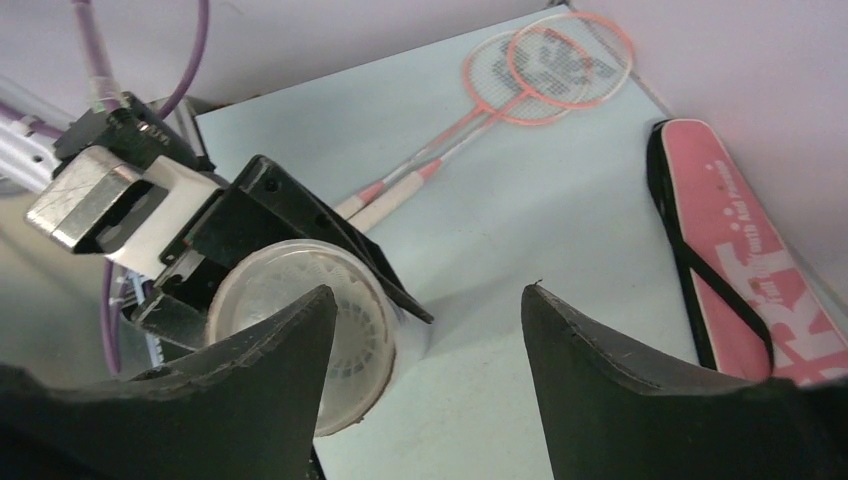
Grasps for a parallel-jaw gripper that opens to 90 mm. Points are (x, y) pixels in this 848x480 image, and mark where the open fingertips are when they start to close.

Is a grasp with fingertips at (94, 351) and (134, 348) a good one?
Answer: Yes

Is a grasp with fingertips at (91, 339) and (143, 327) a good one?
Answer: Yes

